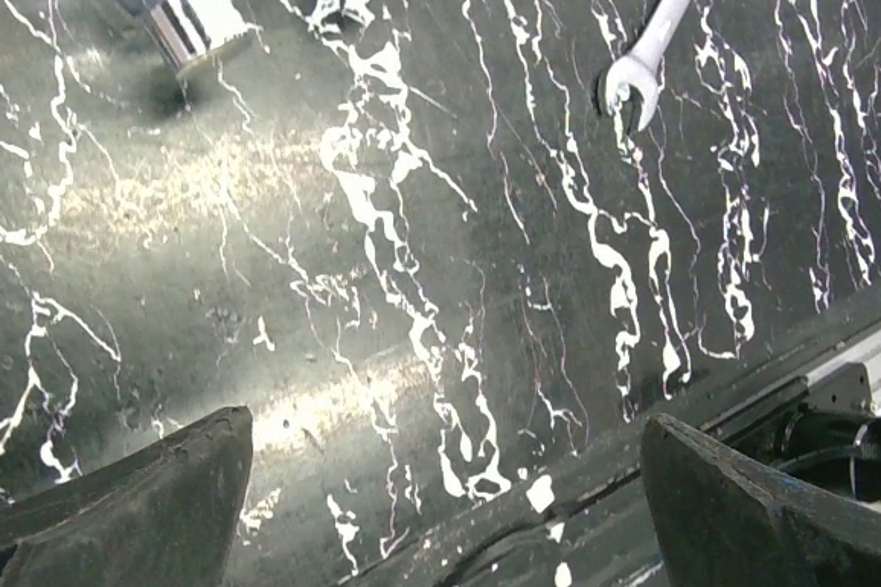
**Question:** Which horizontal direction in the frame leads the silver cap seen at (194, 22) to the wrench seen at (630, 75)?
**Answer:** Right

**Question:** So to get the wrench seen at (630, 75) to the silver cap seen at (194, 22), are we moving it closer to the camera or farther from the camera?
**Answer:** Closer

